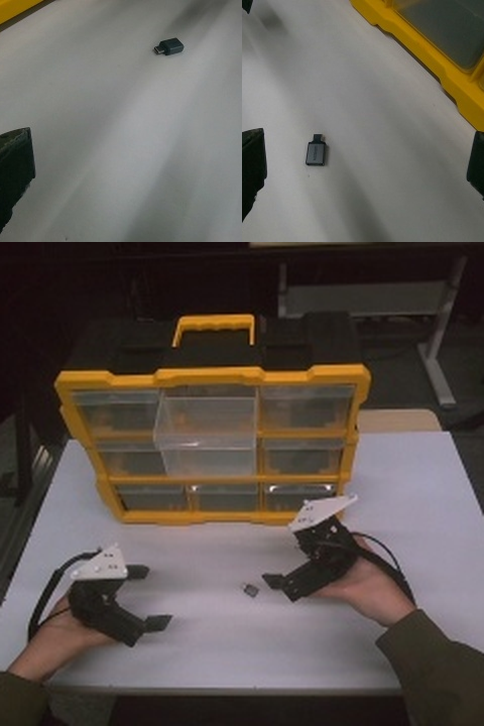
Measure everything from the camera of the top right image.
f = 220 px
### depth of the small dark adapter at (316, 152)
I'd estimate 172 millimeters.

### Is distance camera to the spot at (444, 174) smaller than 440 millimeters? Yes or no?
Yes

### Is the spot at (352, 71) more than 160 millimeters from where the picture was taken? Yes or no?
Yes

